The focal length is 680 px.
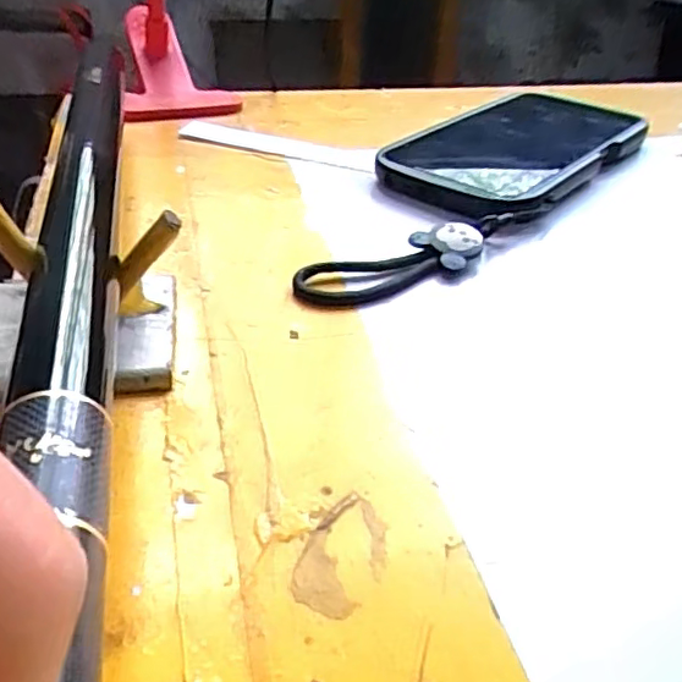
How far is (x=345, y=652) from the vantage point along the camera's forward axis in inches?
5.25

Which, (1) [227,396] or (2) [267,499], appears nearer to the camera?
(2) [267,499]

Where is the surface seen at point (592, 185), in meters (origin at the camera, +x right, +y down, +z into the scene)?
(0.122, -0.075, 0.331)

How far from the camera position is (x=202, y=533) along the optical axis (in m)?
0.154

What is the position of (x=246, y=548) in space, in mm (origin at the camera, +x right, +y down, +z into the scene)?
(-21, 46, 151)

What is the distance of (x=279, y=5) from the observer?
4.197 ft

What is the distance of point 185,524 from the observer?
6.15 inches

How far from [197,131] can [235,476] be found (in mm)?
252

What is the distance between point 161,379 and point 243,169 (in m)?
0.171

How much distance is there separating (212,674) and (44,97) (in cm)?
127.6

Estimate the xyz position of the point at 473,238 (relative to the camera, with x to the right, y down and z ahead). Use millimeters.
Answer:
(50, -39, 259)

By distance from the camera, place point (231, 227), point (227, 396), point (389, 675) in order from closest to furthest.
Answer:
point (389, 675) < point (227, 396) < point (231, 227)

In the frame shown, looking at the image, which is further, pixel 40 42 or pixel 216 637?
pixel 40 42

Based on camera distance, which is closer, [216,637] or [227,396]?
[216,637]

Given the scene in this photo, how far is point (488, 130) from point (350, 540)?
25.9cm

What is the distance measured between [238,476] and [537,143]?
0.848ft

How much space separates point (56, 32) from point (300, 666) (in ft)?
4.005

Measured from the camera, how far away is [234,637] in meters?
0.134

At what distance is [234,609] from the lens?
13.9 cm

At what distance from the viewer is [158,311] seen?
0.214 meters

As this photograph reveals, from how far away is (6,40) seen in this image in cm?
113.3

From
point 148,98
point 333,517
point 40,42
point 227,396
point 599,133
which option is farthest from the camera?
point 40,42

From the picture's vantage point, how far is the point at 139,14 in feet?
1.376
